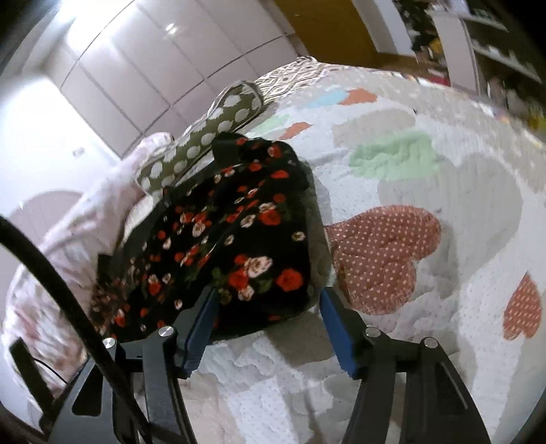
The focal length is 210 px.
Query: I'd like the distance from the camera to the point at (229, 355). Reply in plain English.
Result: The picture puts the point at (229, 355) at a depth of 6.1 in.
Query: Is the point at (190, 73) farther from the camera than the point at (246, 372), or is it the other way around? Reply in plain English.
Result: Between the point at (190, 73) and the point at (246, 372), the greater distance from the camera belongs to the point at (190, 73).
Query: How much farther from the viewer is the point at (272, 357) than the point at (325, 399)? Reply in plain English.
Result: The front-to-back separation from the point at (325, 399) back to the point at (272, 357) is 1.5 in.
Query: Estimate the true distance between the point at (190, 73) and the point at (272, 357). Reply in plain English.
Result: The actual distance between the point at (190, 73) and the point at (272, 357) is close to 85.6 in.
